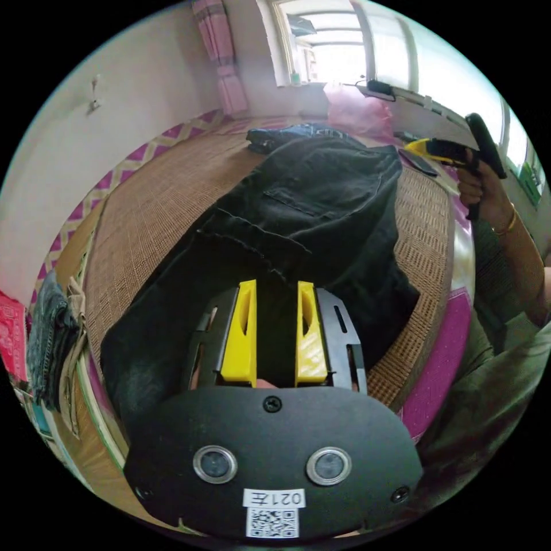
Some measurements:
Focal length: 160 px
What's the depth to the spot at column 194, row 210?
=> 0.311 m
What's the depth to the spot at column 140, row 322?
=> 0.179 m
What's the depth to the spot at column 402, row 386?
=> 0.126 m
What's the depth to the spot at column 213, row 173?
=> 0.403 m
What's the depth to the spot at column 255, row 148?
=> 0.419 m
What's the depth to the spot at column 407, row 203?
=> 0.250 m
